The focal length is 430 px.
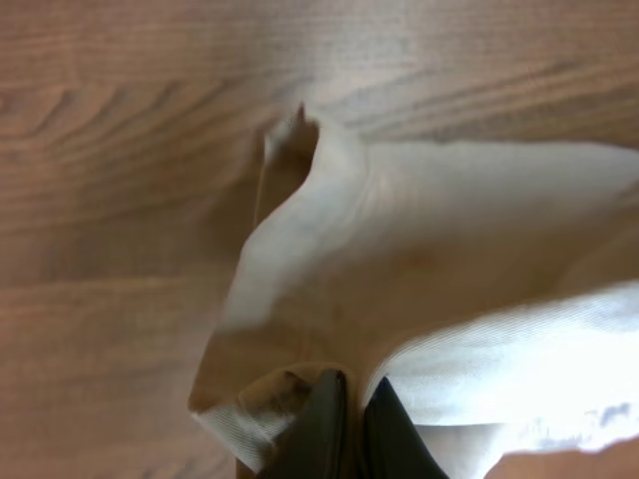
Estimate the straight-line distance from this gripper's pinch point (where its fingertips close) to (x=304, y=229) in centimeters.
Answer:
20.5

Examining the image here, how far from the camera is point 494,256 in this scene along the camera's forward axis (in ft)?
0.978

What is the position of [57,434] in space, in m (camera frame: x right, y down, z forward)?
(-0.194, 0.146, 0.337)

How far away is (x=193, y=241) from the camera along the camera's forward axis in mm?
304

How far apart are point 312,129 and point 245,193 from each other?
0.062 metres

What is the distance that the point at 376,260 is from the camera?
0.300m

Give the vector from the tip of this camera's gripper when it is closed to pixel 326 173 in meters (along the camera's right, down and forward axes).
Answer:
(-0.002, -0.078, 0.194)

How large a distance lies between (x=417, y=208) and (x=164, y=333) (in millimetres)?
202

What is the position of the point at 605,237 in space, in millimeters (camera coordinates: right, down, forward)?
(207, -2, 295)

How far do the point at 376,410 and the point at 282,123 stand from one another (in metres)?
0.239

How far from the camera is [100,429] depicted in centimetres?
33.9

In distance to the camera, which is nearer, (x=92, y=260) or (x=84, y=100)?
(x=84, y=100)

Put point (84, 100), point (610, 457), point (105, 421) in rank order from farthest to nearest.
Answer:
point (610, 457) → point (105, 421) → point (84, 100)

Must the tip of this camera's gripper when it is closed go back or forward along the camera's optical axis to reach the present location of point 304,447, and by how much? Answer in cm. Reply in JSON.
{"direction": "back", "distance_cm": 3.3}

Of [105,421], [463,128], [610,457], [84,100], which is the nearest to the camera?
[84,100]

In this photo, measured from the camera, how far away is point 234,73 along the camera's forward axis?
27.6 cm

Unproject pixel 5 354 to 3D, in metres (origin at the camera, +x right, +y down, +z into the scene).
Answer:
(-0.216, 0.080, 0.317)

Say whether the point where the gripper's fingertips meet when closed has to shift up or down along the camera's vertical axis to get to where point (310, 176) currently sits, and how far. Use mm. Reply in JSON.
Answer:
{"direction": "up", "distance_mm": 76}

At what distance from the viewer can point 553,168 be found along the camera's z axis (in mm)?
304

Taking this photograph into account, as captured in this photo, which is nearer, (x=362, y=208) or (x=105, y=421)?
(x=362, y=208)

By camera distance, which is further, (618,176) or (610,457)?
(610,457)

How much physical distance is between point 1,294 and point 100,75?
6.34 inches

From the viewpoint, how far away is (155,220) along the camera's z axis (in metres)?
0.298

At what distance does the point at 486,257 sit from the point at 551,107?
0.117 meters

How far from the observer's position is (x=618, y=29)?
0.282m

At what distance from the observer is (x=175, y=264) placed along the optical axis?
1.007 feet

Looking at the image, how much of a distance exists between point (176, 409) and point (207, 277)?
111 mm
